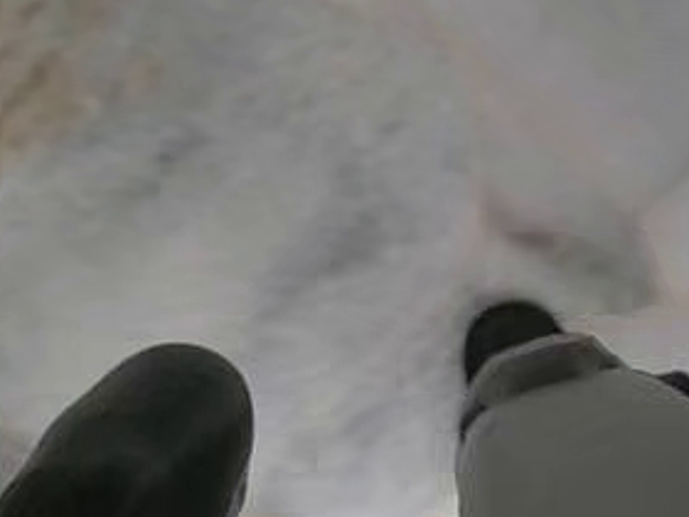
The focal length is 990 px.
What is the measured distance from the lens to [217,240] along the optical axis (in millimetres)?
606

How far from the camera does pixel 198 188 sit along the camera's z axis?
0.606 meters

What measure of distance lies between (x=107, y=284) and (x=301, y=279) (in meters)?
0.118

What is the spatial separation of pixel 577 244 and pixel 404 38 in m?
0.157

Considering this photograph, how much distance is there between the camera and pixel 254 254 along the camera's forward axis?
60.4 cm

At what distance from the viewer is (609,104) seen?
572mm

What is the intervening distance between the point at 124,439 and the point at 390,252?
0.514m

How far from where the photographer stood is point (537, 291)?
584 millimetres

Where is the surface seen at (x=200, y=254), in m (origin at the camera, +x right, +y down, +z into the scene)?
(-0.084, -0.001, 0.608)

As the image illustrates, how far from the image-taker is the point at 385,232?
59.2 cm

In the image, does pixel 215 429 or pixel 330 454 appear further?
pixel 330 454

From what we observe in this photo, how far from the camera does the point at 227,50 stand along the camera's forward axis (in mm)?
599

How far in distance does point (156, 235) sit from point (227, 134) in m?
0.074

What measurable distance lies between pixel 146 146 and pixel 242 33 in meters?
0.087

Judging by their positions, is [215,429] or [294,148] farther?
[294,148]

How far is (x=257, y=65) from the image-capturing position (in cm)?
59.7

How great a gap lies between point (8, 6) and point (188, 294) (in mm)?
194

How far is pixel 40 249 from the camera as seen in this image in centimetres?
62.3

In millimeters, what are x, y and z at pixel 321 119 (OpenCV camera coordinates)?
(-12, -80, 594)

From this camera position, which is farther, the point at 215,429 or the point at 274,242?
the point at 274,242

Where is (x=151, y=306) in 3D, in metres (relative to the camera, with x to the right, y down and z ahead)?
(-0.115, 0.030, 0.615)
